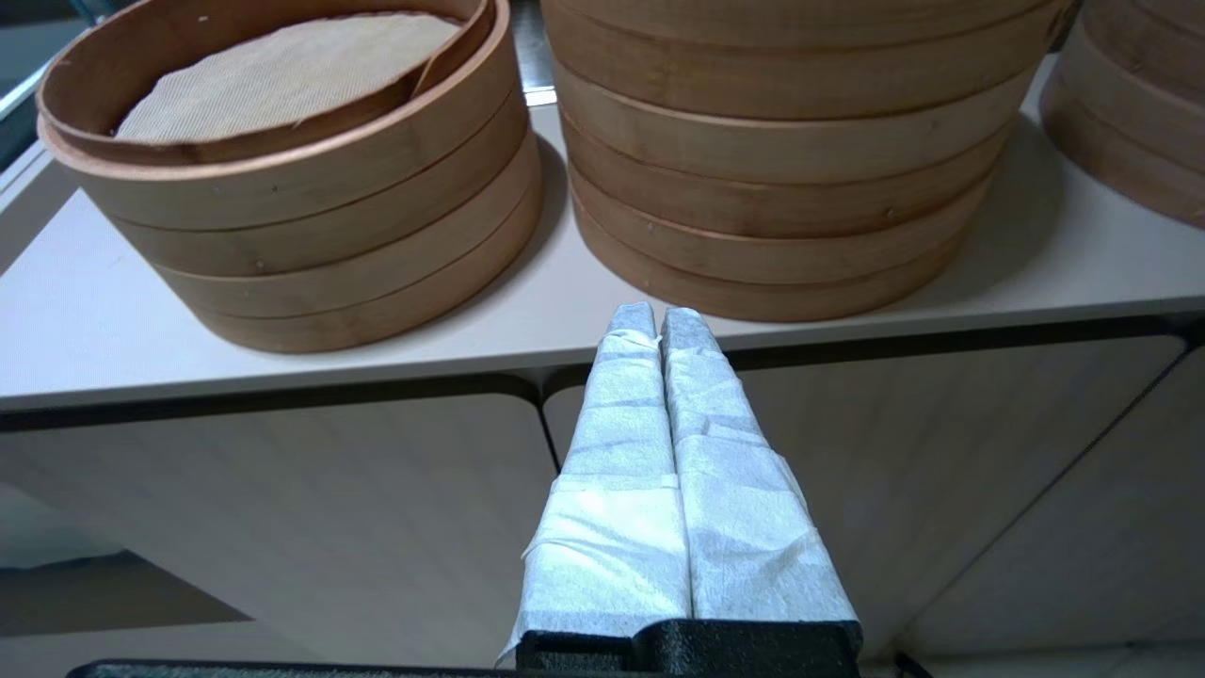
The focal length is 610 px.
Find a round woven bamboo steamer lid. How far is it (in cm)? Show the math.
Pixel: (700, 78)
Endpoints: (558, 60), (1039, 60)
Size in pixels = 1039 − 558 = 481 px
True size ≈ 22.8 cm
Depth = focal length × true size ÷ size in pixels = 610 × 22.8 ÷ 481 = 28.9 cm
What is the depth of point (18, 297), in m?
0.473
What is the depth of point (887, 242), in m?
0.326
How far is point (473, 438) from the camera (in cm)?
44.8
